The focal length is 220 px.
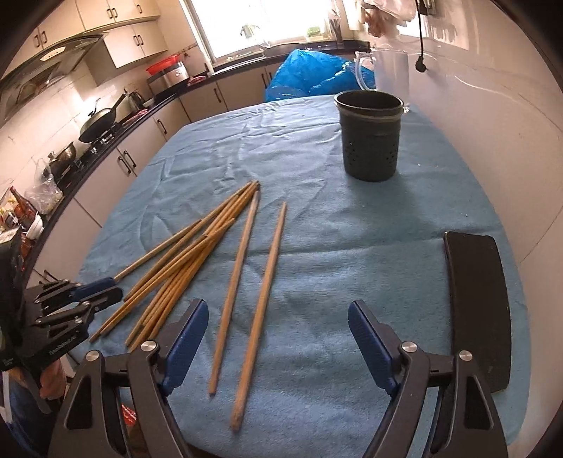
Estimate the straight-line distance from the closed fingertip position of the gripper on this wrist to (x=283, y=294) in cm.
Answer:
6.0

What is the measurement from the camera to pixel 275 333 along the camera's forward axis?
169mm

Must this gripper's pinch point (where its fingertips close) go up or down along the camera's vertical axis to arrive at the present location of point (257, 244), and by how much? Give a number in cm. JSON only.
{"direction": "up", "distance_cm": 3.6}

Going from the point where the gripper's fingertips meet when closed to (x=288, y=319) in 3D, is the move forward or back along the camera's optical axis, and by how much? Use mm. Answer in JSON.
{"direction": "forward", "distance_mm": 45}

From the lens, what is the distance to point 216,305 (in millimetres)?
197

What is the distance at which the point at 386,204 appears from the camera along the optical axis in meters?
0.221

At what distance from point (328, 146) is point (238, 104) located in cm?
138.3

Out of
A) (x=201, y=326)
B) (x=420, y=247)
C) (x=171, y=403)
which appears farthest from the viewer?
(x=420, y=247)

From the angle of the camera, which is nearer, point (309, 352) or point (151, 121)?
point (309, 352)

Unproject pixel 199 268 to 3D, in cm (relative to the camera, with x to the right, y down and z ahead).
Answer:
(-8.7, 2.7, 22.9)

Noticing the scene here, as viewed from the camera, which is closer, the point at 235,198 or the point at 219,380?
the point at 219,380

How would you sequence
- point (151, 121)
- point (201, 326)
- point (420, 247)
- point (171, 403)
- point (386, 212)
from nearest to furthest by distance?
point (201, 326)
point (171, 403)
point (420, 247)
point (386, 212)
point (151, 121)

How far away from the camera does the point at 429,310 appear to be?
5.65 inches

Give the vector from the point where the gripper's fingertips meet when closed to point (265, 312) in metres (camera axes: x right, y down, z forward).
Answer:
(-0.011, 0.023, 0.053)

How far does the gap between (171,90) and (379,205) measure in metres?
1.780

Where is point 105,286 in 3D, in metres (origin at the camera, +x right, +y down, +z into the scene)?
(-0.197, 0.048, 0.185)

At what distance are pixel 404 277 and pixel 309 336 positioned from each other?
0.321ft

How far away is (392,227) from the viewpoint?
0.201 m

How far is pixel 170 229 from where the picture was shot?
28.5 cm

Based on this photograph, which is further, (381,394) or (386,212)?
(386,212)

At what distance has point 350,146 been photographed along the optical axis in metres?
0.227

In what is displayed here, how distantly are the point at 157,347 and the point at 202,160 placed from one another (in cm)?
39.3

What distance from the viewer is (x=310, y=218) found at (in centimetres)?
23.5

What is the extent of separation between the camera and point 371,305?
16.2 cm

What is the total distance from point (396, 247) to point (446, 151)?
23.6 cm

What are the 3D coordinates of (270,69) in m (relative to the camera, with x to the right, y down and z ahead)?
(-0.047, -1.150, 1.083)

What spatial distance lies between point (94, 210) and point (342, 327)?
115.9 centimetres
